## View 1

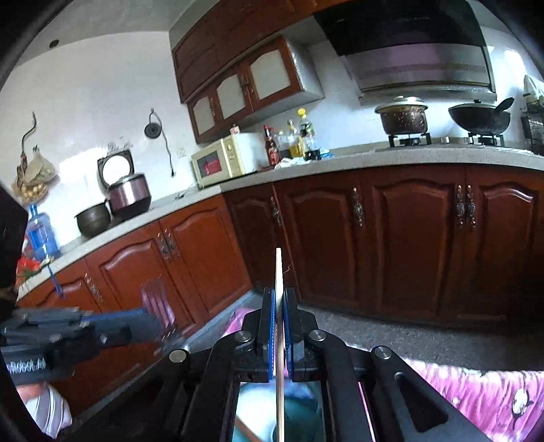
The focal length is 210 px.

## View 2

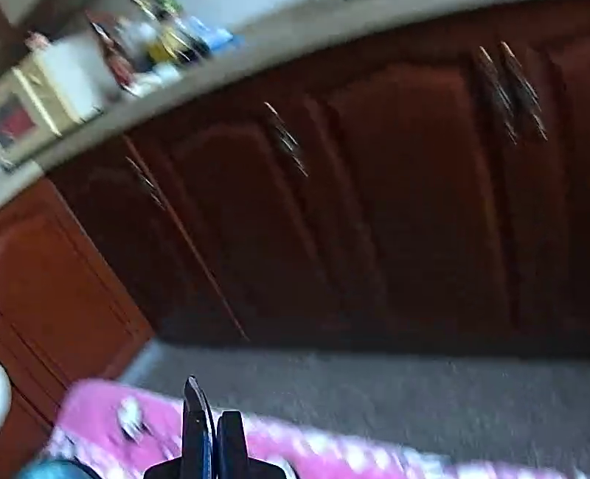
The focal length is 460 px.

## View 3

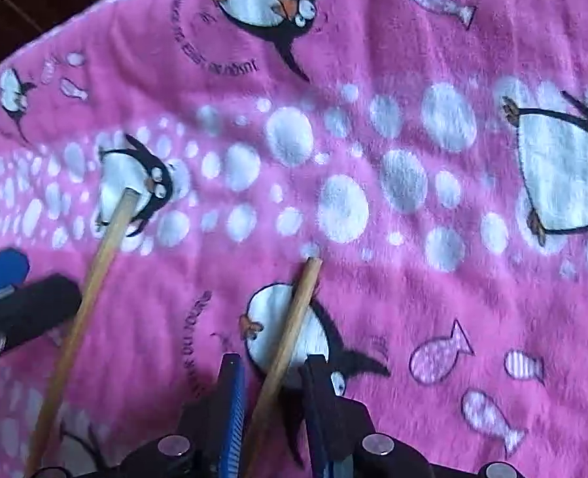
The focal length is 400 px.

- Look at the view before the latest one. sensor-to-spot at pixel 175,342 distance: 147 centimetres
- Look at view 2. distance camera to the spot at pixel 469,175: 75 centimetres
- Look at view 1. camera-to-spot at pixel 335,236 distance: 87 centimetres
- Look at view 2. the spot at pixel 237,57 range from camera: 77 centimetres
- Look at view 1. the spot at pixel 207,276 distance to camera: 115 centimetres
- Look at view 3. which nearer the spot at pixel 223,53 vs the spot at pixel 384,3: the spot at pixel 384,3
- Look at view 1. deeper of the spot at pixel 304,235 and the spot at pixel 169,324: the spot at pixel 304,235
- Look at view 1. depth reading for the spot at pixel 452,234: 54 centimetres
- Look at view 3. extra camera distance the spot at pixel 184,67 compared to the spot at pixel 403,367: 5 centimetres
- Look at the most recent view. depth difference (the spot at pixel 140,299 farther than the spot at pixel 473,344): 5 centimetres
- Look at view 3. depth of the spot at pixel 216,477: 7 centimetres
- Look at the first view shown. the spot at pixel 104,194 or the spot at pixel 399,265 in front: the spot at pixel 399,265
